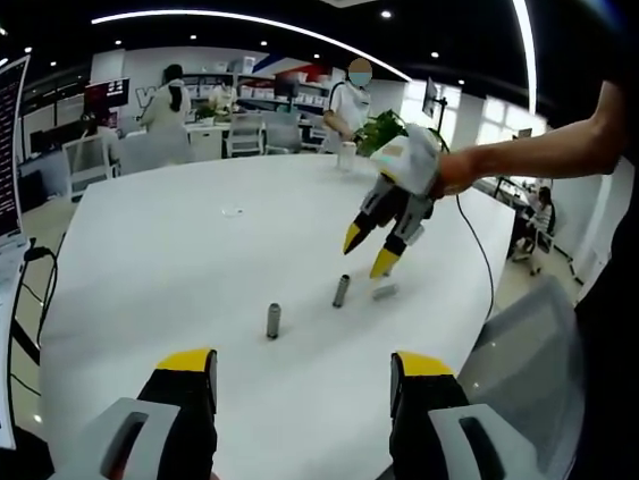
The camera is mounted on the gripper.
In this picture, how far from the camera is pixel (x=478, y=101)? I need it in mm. Around 4014 mm.
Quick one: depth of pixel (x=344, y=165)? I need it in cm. I'd say 110.8 cm.
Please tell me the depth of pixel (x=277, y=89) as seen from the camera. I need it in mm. Pixel (x=277, y=89) sits about 3675 mm away.
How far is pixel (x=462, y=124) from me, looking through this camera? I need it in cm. The depth is 446.2 cm.
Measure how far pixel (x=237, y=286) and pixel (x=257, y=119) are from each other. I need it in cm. About 302.2 cm.
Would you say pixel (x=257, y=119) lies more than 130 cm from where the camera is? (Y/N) Y.
